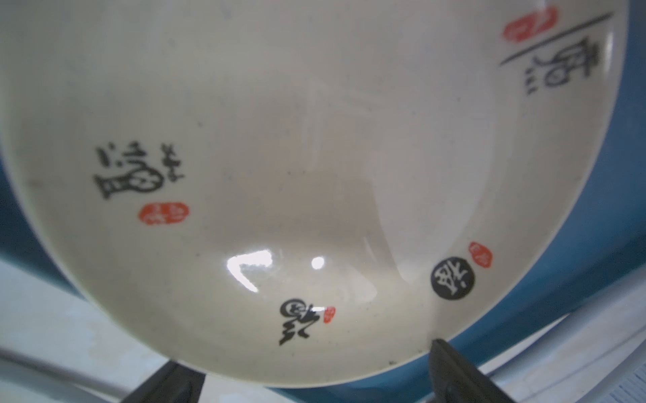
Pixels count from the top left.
<question>If I wanted my jaws lined up with the blue tray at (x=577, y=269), how far would I slide sideways?</question>
<answer>Right by 13.5 centimetres</answer>
<question>how much further does the gripper need to advance to be level with the plate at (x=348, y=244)</question>
<answer>1.8 centimetres</answer>
<question>Is the plate on the gripper's right or left side?</question>
<answer>Right</answer>
<question>If the hand keeps moving straight where it points, how far until the fingertips are level with the blue tray?</question>
<answer>3.2 centimetres</answer>
